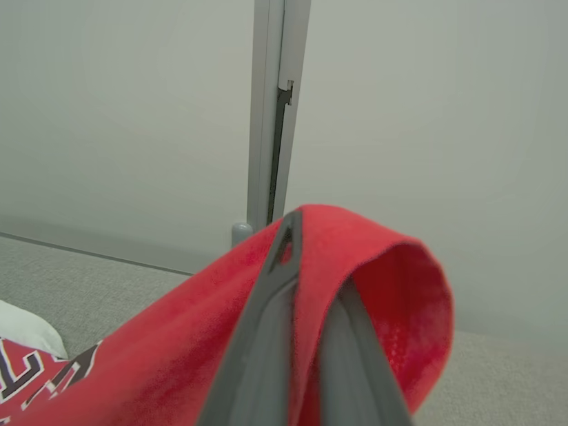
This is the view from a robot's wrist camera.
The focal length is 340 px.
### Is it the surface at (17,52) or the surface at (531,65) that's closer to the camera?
The surface at (531,65) is nearer.

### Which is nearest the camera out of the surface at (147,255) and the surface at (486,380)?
The surface at (486,380) is nearer.

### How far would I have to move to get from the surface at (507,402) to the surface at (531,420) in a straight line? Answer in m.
Around 0.020 meters.

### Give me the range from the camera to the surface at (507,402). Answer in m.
Around 0.270 meters.

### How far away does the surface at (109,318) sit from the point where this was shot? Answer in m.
The depth is 0.306 meters.

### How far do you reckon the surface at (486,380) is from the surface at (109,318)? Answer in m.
~0.338 meters

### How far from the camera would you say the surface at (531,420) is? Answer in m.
0.257 meters, roughly.

